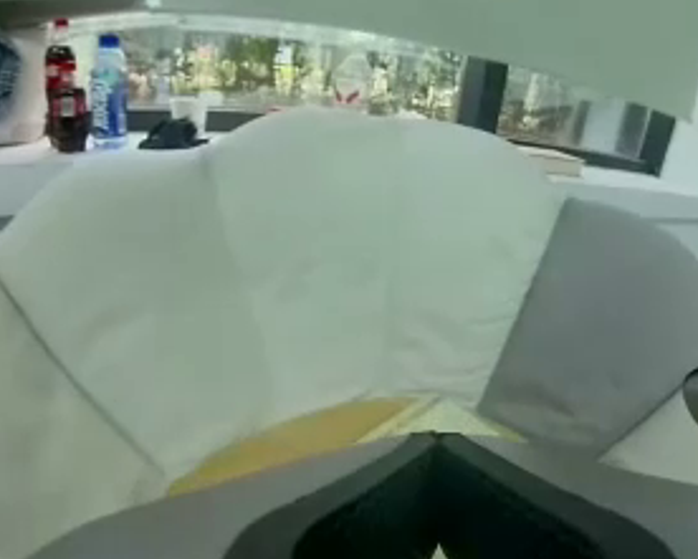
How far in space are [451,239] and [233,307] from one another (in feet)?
0.815

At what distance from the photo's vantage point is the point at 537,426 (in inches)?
14.32

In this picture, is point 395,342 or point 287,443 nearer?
point 287,443

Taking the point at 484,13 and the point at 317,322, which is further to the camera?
the point at 484,13

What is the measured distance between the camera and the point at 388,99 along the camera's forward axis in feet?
3.513

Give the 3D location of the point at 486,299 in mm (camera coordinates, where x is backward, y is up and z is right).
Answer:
(-417, -25, 156)

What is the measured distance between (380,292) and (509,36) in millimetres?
836

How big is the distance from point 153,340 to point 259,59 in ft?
3.267

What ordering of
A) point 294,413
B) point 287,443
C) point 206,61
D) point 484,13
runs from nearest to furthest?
point 287,443, point 294,413, point 484,13, point 206,61

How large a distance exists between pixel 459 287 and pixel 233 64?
1022 mm

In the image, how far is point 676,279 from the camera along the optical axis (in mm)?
329

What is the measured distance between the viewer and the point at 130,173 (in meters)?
0.389

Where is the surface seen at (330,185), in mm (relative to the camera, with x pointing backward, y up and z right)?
(-433, 107, -24)

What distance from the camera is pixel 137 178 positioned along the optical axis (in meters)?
0.390

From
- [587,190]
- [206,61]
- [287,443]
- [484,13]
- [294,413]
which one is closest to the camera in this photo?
[287,443]

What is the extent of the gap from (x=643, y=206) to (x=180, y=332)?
4.169ft

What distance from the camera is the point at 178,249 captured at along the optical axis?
1.270ft

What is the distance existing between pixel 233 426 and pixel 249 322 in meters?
0.105

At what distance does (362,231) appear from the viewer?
1.403 ft

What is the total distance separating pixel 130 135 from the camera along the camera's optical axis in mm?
812

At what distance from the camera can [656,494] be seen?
56mm

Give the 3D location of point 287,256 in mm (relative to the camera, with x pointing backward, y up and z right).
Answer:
(-421, 24, -68)
